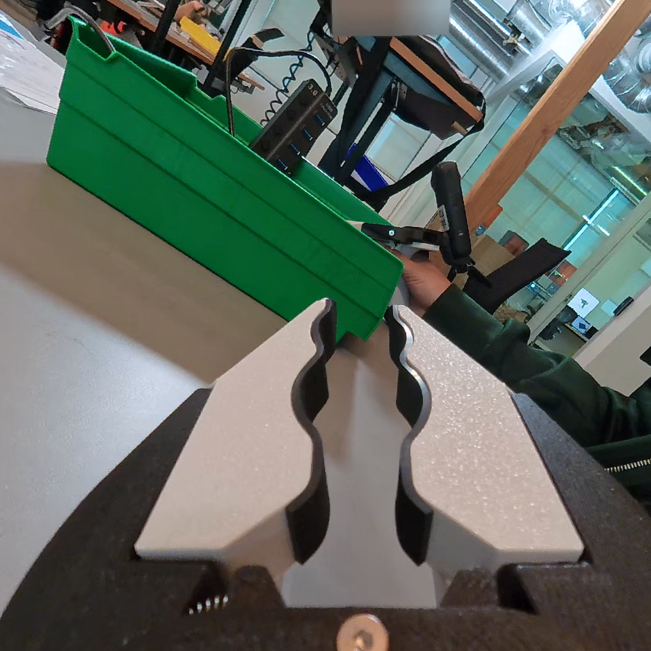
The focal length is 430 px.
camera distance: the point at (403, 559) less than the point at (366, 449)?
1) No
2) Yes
2
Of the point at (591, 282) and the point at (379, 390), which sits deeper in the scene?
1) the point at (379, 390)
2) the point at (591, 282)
2
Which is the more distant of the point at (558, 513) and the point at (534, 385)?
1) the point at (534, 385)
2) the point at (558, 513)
1
